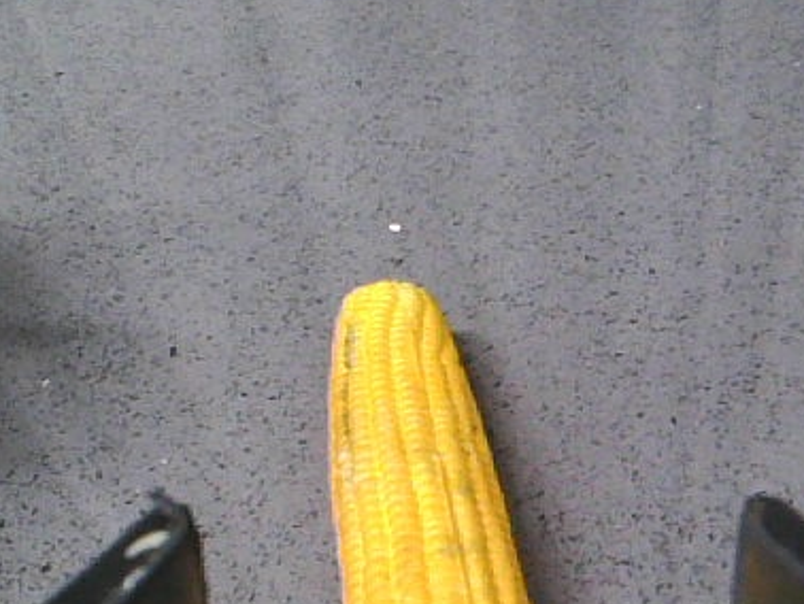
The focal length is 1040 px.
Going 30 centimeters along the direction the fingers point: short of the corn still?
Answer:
No.
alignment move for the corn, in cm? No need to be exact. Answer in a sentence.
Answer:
Centering the claw on the corn means moving it 1 centimeter left and 9 centimeters down.
